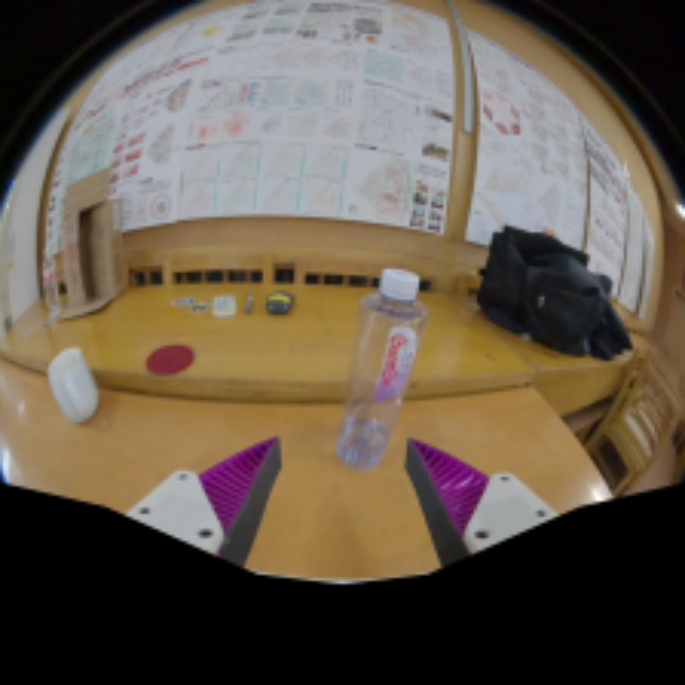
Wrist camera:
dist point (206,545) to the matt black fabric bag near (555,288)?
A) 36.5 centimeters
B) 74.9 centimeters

B

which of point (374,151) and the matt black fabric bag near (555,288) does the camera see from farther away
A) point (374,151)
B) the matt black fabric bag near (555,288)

A

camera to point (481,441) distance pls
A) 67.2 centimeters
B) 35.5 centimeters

B

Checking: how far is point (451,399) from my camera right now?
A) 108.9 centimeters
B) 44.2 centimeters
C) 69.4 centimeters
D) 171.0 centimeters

B

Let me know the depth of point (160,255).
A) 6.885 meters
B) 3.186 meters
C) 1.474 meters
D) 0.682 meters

D

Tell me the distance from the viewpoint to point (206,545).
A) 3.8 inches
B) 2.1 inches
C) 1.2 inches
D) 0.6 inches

B

